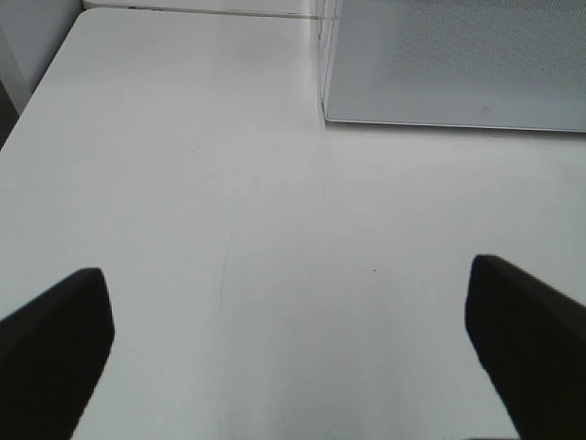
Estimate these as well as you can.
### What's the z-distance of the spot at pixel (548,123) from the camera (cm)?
~53 centimetres

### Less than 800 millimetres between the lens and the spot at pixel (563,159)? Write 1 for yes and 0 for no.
1

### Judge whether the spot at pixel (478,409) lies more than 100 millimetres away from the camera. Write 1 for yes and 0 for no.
1

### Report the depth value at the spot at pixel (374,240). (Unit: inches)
~18 inches

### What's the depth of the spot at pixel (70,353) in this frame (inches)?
~4 inches

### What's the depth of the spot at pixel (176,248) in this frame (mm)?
~429 millimetres

